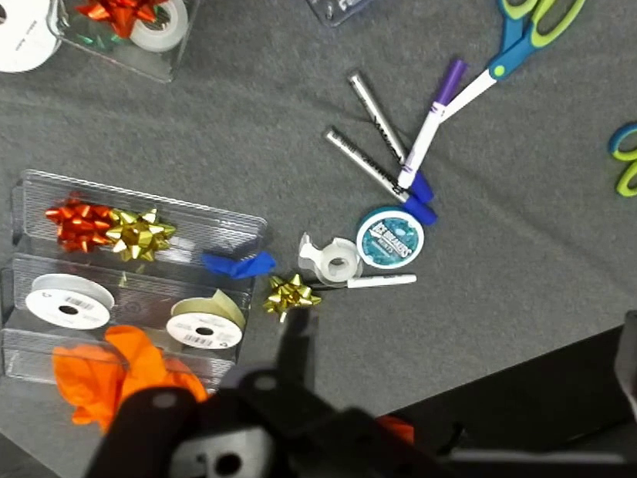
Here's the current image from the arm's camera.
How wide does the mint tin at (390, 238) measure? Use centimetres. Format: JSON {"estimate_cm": 7.8}
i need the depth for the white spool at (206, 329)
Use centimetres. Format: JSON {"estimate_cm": 62.7}
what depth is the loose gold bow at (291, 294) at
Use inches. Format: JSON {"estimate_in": 26.9}
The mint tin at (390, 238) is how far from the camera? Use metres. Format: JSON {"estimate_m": 0.651}
